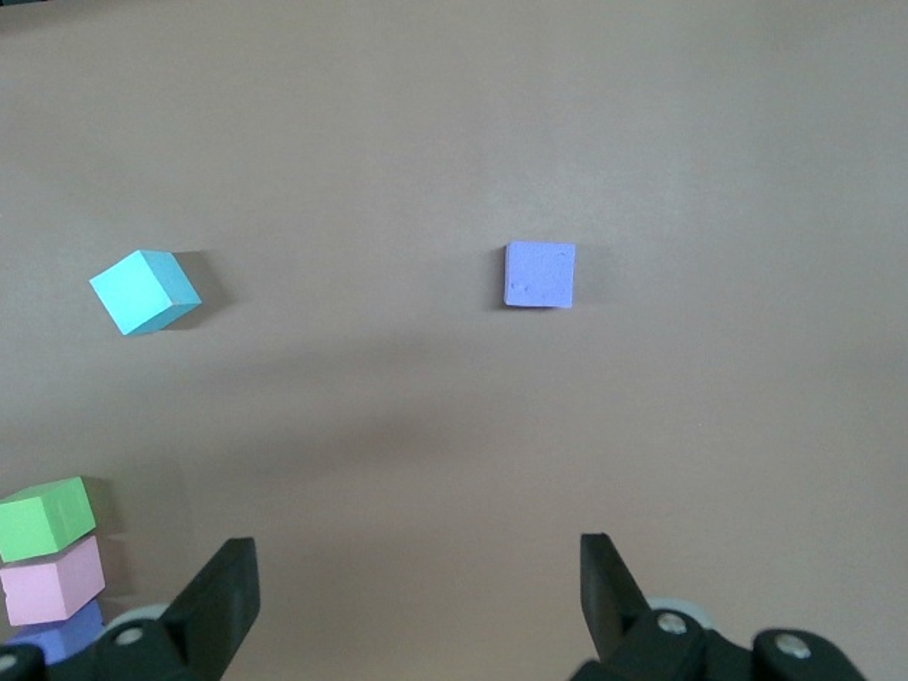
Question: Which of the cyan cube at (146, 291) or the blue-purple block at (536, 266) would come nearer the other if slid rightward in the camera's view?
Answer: the cyan cube

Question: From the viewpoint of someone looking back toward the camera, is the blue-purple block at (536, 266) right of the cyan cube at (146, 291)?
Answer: no

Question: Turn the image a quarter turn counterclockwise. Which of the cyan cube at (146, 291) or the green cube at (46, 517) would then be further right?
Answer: the green cube

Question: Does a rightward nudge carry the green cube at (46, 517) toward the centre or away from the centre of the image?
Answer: toward the centre

